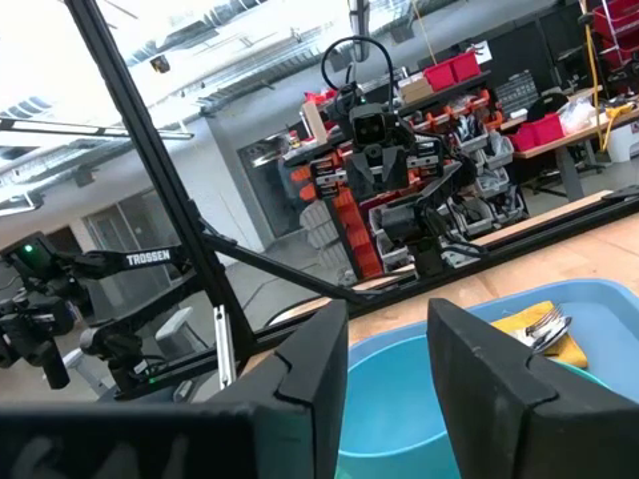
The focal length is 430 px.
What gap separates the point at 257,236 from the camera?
17.347ft

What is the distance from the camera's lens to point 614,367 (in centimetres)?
35.7

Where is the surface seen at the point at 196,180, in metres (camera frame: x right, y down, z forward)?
(-1.466, -0.710, 5.257)

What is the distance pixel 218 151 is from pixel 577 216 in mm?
4909

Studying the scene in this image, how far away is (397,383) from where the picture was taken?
371 millimetres

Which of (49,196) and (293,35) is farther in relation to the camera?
(49,196)

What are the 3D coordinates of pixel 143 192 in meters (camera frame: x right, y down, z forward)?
(-2.066, -0.555, 5.183)

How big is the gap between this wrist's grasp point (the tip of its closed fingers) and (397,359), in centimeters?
27.7

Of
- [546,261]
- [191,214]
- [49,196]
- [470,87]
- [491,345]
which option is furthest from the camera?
[49,196]

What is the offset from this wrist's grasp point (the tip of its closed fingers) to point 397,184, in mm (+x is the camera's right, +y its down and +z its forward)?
(88, -93, 462)

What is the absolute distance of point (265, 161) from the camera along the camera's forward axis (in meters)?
5.141

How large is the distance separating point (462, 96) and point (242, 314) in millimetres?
1849

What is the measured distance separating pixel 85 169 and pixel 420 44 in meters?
4.003

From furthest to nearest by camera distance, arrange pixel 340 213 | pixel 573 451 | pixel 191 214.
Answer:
pixel 340 213
pixel 191 214
pixel 573 451

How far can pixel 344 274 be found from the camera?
2974 millimetres

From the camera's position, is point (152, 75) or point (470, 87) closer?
point (470, 87)

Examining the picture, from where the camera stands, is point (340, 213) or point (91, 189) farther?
point (91, 189)

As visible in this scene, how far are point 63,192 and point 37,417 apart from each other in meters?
5.927

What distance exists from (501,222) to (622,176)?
1768 millimetres

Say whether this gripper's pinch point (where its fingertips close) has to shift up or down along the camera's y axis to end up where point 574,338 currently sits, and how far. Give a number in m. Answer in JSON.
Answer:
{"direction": "down", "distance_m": 0.081}

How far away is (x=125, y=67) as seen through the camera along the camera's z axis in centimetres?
70.2

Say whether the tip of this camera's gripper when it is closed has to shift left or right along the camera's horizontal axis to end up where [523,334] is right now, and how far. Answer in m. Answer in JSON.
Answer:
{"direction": "right", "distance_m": 0.193}

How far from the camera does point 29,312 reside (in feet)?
2.047

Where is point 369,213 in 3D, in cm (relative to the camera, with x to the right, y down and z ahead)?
(28.4, -14.5, 240.9)

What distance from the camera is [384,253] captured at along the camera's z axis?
2435mm

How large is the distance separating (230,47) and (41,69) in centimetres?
170.1

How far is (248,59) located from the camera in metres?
4.690
